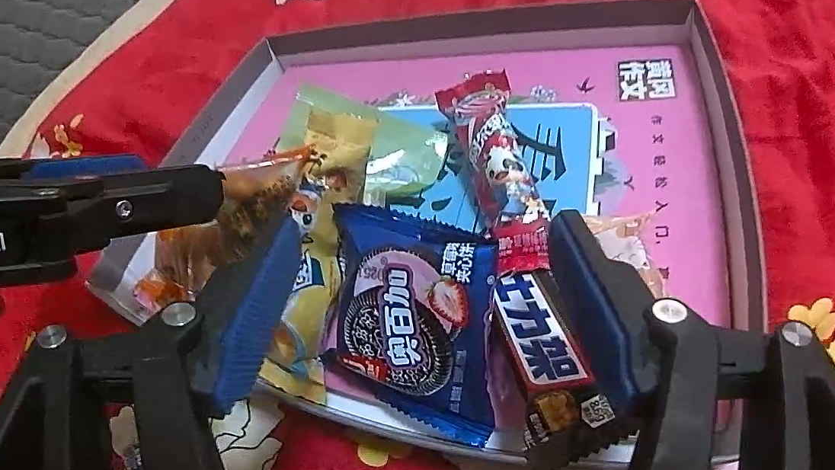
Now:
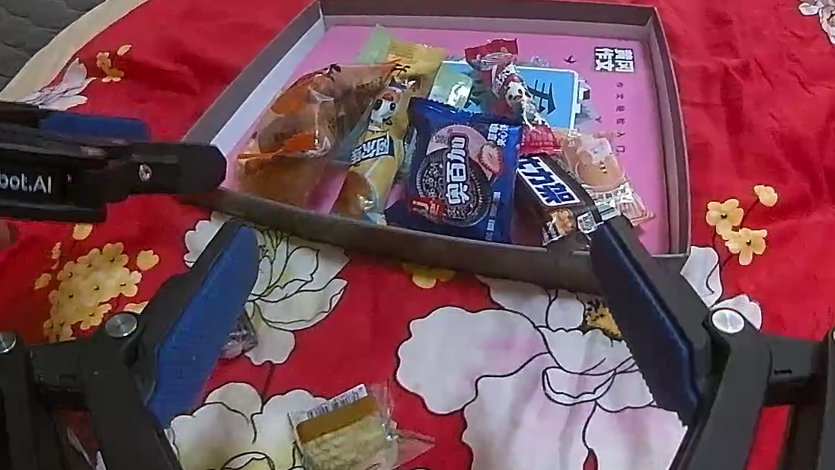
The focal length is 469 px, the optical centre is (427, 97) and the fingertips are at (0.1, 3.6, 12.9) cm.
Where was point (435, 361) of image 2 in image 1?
out of view
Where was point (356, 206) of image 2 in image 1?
[279, 354]
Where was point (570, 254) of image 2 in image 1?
[571, 460]
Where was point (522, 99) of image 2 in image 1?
[507, 178]
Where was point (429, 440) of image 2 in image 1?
out of view
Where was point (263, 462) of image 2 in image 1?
out of view
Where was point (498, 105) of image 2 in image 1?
[478, 183]
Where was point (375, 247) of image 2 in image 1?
[306, 411]
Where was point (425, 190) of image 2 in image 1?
[357, 346]
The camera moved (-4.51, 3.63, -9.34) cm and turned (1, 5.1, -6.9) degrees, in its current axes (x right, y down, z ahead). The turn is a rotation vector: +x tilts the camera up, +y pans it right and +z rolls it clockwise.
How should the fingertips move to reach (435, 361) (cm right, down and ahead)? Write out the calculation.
Same point in image 1: out of view, so can't triangulate
Depth by eye ≈ 18.8 cm
Right of the camera ≈ 0.3 cm
Down from the camera ≈ 12.0 cm
Offset = (right, down, depth) - fingertips = (0.3, 12.0, 18.8) - (0.1, 3.6, 12.9) = (0.2, 8.4, 5.9) cm
Between the fingers? no
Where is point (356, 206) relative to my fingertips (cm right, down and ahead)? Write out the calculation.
Same point in image 1: (279, 354)
Lens distortion: too large to triangulate
Depth by eye ≈ 24.1 cm
Right of the camera ≈ -3.8 cm
Down from the camera ≈ 5.7 cm
Offset = (right, down, depth) - fingertips = (-3.8, 5.7, 24.1) - (0.1, 3.6, 12.9) = (-3.9, 2.1, 11.2) cm
Between the fingers? no
